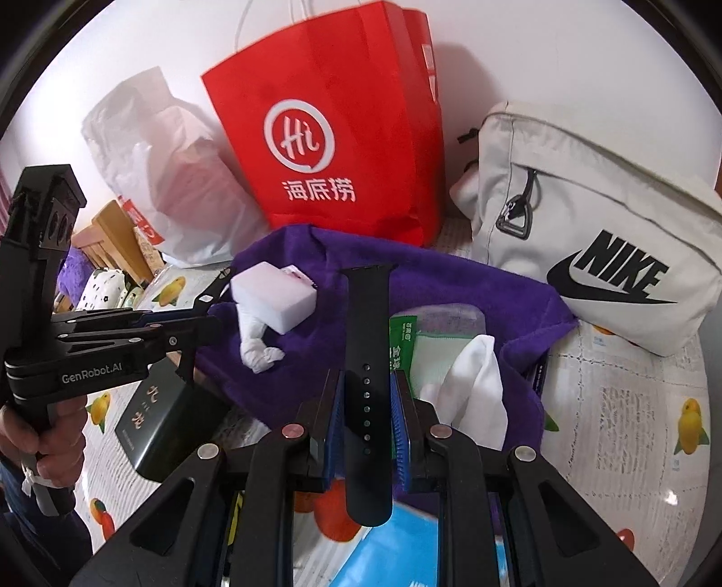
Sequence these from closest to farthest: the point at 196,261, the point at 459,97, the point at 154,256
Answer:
1. the point at 459,97
2. the point at 196,261
3. the point at 154,256

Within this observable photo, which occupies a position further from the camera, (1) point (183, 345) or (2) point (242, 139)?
(2) point (242, 139)

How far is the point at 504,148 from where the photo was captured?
203mm

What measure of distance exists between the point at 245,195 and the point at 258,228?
0.06 metres

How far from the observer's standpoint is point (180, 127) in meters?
0.25

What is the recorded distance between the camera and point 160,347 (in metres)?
0.12

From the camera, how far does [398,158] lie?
0.22 meters

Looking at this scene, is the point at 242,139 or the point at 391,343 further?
the point at 242,139

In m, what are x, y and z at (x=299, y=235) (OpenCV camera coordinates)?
(-0.085, -0.090, 0.334)

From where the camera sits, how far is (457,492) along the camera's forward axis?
0.168ft

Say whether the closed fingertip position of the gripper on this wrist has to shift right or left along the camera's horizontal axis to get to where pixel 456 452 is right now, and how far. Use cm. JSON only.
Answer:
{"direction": "right", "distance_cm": 2.3}

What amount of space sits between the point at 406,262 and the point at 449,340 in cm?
10.2

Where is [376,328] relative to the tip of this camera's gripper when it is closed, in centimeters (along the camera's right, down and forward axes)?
(0.4, -2.7, 0.3)

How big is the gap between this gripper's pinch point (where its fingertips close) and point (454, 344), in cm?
11.3

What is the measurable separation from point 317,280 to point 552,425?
284mm

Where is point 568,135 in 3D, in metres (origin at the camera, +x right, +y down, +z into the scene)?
(0.168, -0.143, 0.152)

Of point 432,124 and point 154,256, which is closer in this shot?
point 432,124

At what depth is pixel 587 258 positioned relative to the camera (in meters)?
0.18

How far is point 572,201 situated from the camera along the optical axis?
0.17m

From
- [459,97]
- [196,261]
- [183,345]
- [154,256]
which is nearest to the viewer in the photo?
[183,345]

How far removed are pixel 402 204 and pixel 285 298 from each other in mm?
145

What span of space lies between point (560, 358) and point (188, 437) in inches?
13.58

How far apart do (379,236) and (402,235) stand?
0.03 m

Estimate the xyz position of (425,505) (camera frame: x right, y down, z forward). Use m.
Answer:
(0.036, 0.121, 0.135)

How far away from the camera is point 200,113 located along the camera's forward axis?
1.097 feet

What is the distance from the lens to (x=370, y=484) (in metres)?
0.10

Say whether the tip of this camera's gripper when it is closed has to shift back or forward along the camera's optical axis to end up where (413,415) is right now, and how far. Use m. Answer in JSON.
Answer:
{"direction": "back", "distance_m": 0.045}
